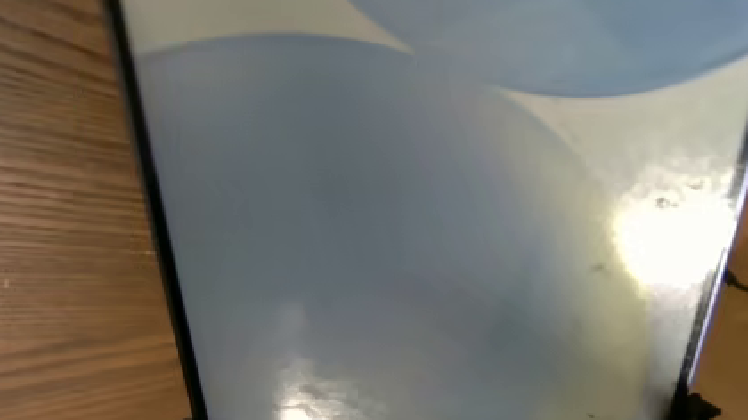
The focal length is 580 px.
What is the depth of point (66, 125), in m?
0.155
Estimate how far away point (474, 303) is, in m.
0.077
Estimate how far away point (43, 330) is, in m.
0.204
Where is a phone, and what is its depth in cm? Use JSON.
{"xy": [447, 107], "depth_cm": 6.4}
